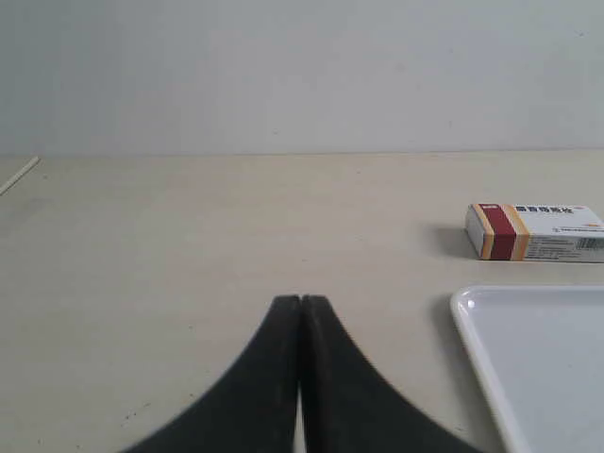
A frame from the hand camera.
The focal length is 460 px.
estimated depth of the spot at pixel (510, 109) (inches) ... 25
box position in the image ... (535, 233)
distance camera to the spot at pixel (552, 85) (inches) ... 25
